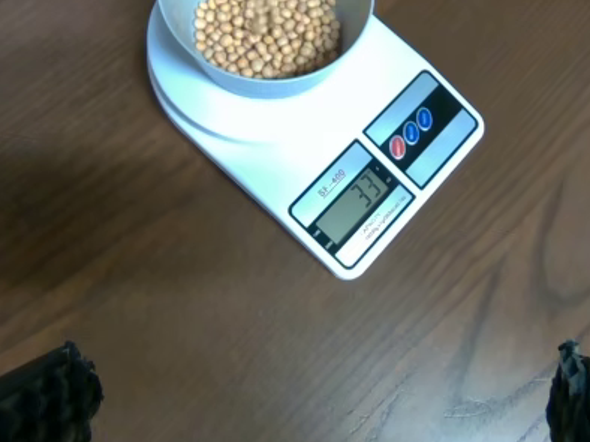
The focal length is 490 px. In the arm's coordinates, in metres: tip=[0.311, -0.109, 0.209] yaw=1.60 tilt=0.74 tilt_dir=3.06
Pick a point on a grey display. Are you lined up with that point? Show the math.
Grey display: pixel (355, 192)
Where the gripper would land if lowered vertically: (288, 360)
Error right in the picture ≈ 0.041 m
Error up in the picture ≈ 0.105 m
Picture right, in the arm's axes = (cos(yaw), sin(yaw)) = (cos(1.60), sin(1.60)) = (-0.029, 1.000)
Picture up, in the arm's axes = (-sin(yaw), cos(yaw)) = (-1.000, -0.029)
Move = error right × picture right + error up × picture up = 0.041 × (-0.029, 1.000) + 0.105 × (-1.000, -0.029) = (-0.106, 0.038) m
New position = tip + move = (0.311, -0.109) + (-0.106, 0.038) = (0.205, -0.071) m
Distance to move = √((-0.106)² + 0.038²) = 0.113 m
Lined up (within 0.02 m)? 0.113 ≥ 0.02, so no
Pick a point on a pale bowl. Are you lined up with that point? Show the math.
Pale bowl: pixel (357, 23)
Where the gripper would land if lowered vertically: (288, 360)
Error right in the picture ≈ 0.034 m
Error up in the picture ≈ 0.193 m
Picture right, in the arm's axes = (cos(yaw), sin(yaw)) = (cos(1.60), sin(1.60)) = (-0.029, 1.000)
Picture up, in the arm's axes = (-sin(yaw), cos(yaw)) = (-1.000, -0.029)
Move = error right × picture right + error up × picture up = 0.034 × (-0.029, 1.000) + 0.193 × (-1.000, -0.029) = (-0.194, 0.028) m
New position = tip + move = (0.311, -0.109) + (-0.194, 0.028) = (0.117, -0.081) m
Distance to move = √((-0.194)² + 0.028²) = 0.196 m
Lined up (within 0.02 m)? 0.196 ≥ 0.02, so no
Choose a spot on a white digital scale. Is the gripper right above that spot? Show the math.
White digital scale: pixel (369, 150)
Where the gripper would land if lowered vertically: (288, 360)
Error right in the picture ≈ 0.050 m
Error up in the picture ≈ 0.133 m
Picture right, in the arm's axes = (cos(yaw), sin(yaw)) = (cos(1.60), sin(1.60)) = (-0.029, 1.000)
Picture up, in the arm's axes = (-sin(yaw), cos(yaw)) = (-1.000, -0.029)
Move = error right × picture right + error up × picture up = 0.050 × (-0.029, 1.000) + 0.133 × (-1.000, -0.029) = (-0.134, 0.046) m
New position = tip + move = (0.311, -0.109) + (-0.134, 0.046) = (0.177, -0.063) m
Distance to move = √((-0.134)² + 0.046²) = 0.142 m
Lined up (within 0.02 m)? 0.142 ≥ 0.02, so no
